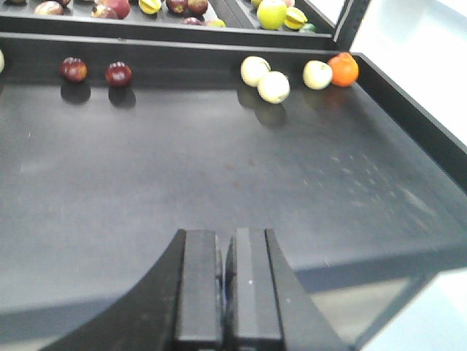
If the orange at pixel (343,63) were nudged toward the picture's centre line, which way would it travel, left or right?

Left

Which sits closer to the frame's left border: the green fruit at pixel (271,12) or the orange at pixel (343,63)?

The green fruit

